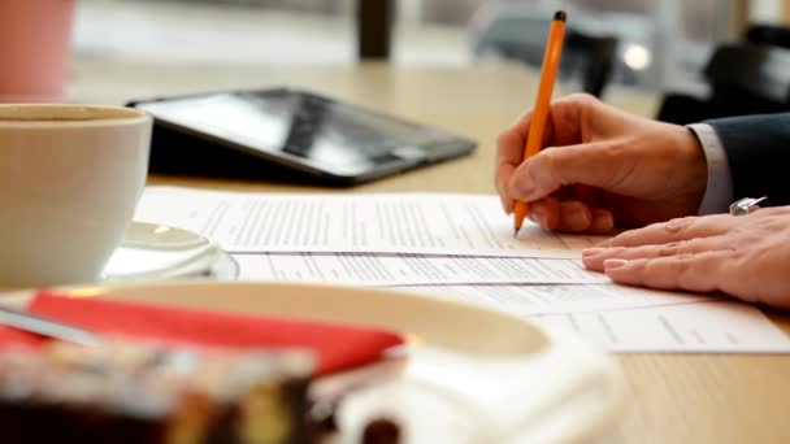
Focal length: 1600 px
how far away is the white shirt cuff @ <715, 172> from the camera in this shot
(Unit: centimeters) 97.7 cm
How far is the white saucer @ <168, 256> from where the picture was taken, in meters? 0.764 m
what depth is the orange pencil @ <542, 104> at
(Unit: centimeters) 98.7 cm
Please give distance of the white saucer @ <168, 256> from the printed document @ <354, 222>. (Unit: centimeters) 20.3 cm
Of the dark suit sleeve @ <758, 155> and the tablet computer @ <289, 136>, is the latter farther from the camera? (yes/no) Yes
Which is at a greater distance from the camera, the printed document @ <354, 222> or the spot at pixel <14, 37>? The spot at pixel <14, 37>
